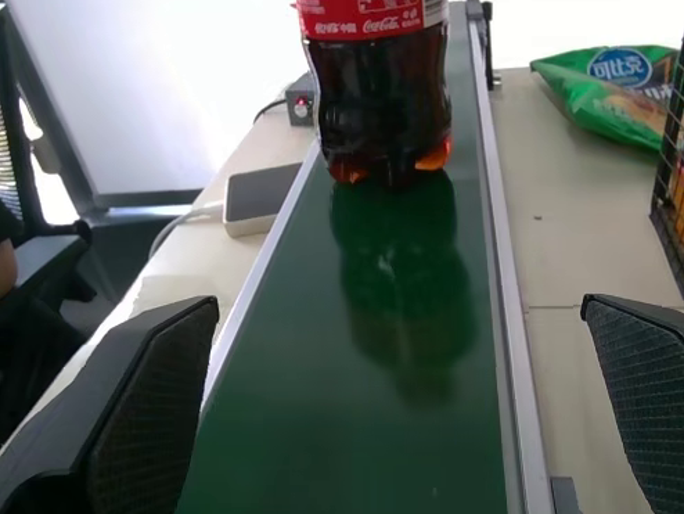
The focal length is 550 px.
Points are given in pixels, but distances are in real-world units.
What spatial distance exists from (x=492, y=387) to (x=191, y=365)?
8.9 centimetres

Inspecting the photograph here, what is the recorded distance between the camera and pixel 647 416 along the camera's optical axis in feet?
0.263

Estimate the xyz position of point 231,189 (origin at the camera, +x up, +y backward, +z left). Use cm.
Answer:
(5.2, -42.0, 8.4)

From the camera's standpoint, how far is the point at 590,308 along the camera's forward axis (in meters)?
0.101

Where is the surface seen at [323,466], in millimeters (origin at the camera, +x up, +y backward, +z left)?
(-51, -132, 5)

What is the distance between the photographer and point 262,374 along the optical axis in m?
0.161

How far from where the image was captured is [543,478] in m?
0.122

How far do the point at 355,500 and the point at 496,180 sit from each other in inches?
6.25

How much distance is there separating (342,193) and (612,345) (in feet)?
0.552

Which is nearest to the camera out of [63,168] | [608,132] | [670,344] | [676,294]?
[670,344]

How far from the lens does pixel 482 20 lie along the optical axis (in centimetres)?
48.9

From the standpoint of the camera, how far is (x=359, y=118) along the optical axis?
0.771ft

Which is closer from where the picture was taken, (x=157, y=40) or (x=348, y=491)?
(x=348, y=491)

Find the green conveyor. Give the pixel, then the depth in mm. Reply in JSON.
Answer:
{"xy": [366, 464], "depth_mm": 131}

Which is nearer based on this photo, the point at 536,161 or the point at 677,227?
the point at 677,227

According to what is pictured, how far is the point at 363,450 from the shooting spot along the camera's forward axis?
13.5 centimetres

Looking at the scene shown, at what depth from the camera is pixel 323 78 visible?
236 millimetres

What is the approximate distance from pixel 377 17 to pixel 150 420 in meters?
0.185
